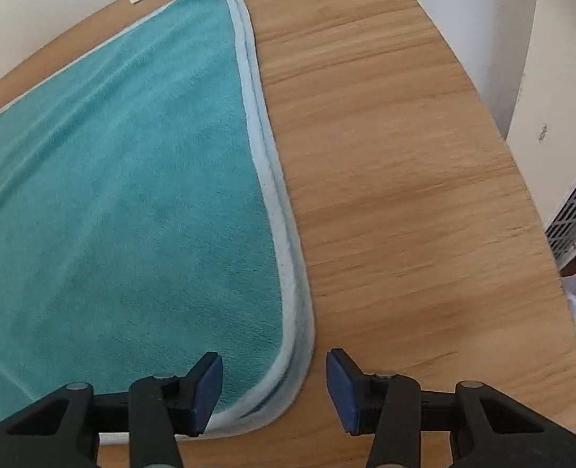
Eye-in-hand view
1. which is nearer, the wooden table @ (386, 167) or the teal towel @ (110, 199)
wooden table
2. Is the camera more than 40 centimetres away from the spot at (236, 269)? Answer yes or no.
no
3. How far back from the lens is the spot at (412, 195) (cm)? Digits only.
18.0
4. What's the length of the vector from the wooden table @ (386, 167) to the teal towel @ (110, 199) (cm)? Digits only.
16.2
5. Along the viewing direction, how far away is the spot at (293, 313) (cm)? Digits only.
16.7
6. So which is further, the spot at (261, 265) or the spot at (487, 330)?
spot at (261, 265)
